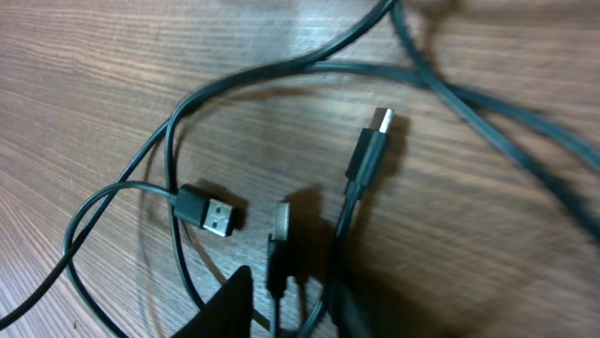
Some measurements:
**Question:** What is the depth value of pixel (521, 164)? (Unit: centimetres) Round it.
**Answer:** 7cm.

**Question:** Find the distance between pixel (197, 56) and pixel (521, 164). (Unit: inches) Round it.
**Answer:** My estimate is 5in.

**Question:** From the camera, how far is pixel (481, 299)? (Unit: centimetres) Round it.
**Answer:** About 8cm.

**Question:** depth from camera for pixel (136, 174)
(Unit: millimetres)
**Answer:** It's about 158mm away.

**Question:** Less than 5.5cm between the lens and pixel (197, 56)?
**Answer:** nope

